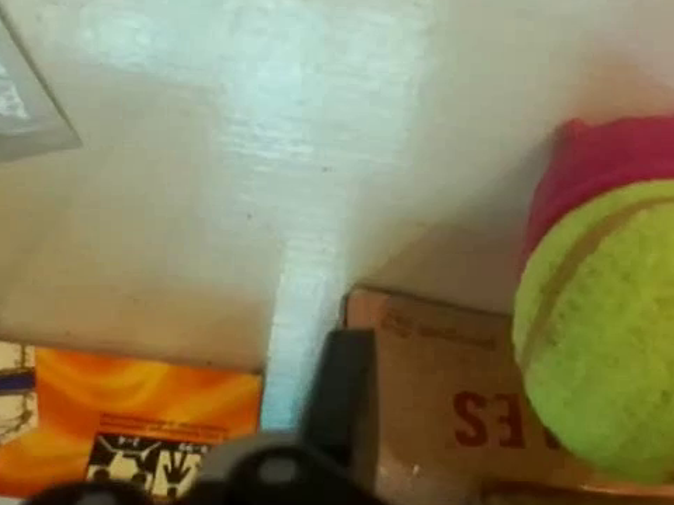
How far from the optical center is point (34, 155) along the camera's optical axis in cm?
24.9

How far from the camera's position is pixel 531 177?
0.245 m

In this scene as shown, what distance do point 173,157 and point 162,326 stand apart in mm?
60

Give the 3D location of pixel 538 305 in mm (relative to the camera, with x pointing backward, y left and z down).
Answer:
(-197, -39, 10)

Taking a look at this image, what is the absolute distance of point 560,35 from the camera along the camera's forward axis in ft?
0.711

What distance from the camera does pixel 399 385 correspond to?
25.5 cm

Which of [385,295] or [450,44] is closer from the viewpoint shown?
[450,44]

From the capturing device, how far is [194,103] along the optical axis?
23.6 cm

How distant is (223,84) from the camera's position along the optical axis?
23.2cm

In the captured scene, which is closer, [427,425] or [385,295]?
[427,425]

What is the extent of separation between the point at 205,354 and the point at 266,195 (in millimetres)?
63

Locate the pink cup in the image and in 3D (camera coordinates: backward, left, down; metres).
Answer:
(642, 156), at (-0.205, -0.063, -0.020)

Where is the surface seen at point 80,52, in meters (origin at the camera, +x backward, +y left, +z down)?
(-0.229, 0.054, -0.043)

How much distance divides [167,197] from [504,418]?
9.9 cm

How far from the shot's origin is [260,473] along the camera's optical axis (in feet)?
0.384

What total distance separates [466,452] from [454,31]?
0.099 meters

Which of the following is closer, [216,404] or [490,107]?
[490,107]

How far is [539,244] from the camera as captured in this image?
0.676 ft
